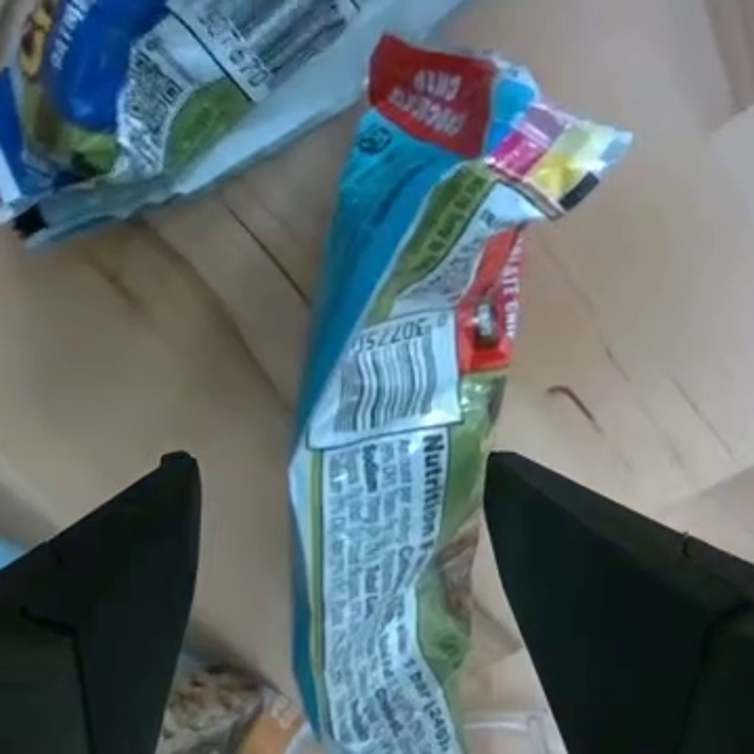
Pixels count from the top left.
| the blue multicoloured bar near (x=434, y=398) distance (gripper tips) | 2 centimetres. |
